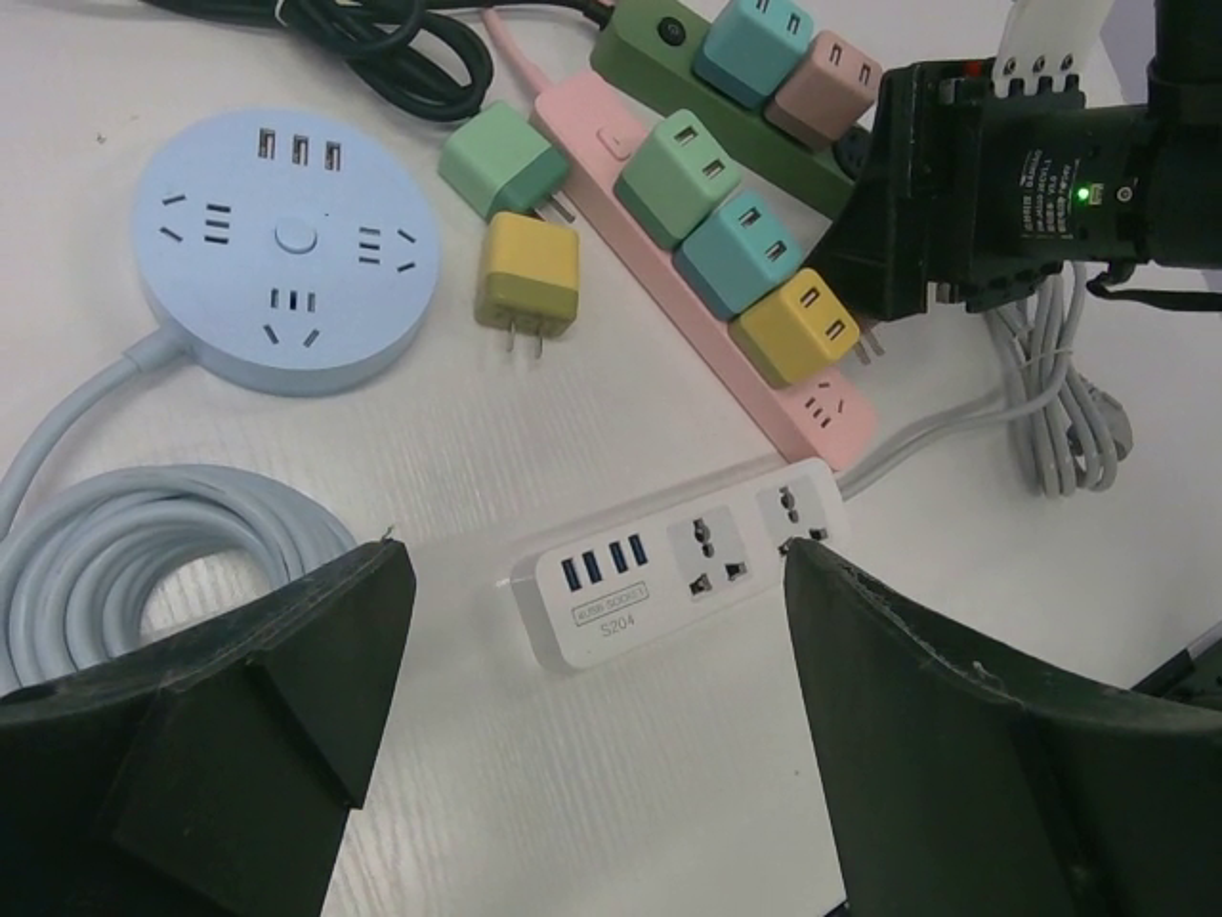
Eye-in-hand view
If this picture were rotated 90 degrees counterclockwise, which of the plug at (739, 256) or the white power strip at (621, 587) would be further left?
the plug
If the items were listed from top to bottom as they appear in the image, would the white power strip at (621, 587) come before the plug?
no
